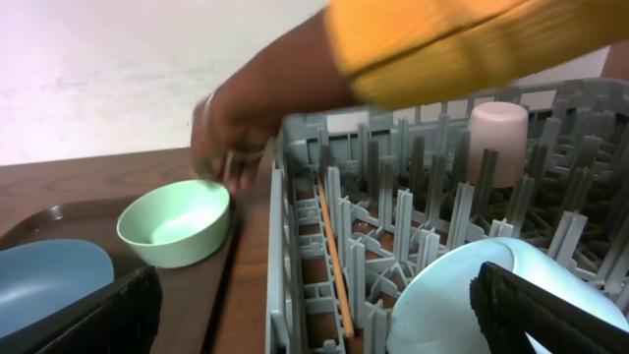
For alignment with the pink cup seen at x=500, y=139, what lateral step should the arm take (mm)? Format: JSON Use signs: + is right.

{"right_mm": 205}

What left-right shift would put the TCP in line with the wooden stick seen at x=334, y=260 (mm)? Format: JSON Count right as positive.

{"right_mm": 21}

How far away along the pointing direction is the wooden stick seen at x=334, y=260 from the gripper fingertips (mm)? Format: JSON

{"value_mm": 178}

